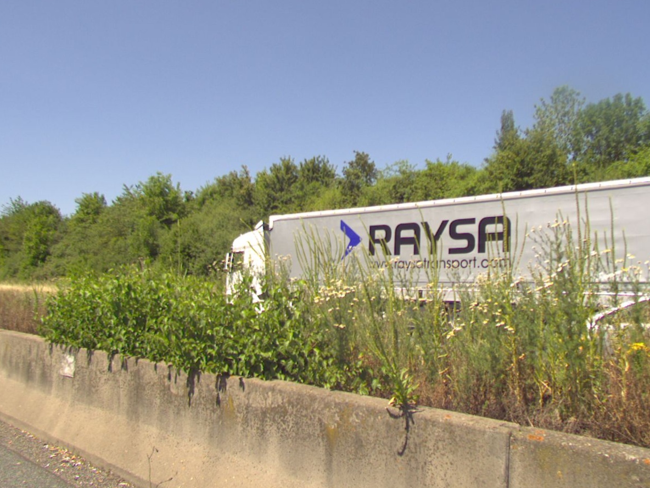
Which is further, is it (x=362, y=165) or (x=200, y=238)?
(x=200, y=238)

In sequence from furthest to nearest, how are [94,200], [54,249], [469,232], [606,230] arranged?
1. [94,200]
2. [54,249]
3. [469,232]
4. [606,230]

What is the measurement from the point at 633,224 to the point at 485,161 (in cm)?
3046

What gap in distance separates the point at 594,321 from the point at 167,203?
5415 cm

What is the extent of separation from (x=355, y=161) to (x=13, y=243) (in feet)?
190

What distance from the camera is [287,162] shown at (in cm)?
4225

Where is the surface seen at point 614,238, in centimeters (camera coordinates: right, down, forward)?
(141, -2, 268)

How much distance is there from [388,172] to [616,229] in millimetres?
32690

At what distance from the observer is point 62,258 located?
58.3 metres

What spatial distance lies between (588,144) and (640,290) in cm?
3509

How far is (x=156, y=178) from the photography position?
2163 inches

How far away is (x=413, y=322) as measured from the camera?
3597 millimetres

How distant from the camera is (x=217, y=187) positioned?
6367 cm

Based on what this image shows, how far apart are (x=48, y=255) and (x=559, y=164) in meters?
58.1

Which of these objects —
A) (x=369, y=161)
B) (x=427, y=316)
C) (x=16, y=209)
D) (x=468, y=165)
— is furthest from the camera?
(x=16, y=209)

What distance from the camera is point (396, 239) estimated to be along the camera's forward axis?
17063mm

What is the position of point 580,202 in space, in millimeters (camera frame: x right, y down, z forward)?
(1321, -209, 2851)

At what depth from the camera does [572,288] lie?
2.98 meters

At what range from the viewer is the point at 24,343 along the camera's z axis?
5528 millimetres

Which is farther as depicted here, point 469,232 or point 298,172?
point 298,172

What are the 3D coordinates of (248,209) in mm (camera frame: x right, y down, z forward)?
(-5987, -2585, 42761)

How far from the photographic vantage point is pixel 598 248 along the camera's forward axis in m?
2.80

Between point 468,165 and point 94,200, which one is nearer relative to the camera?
point 468,165
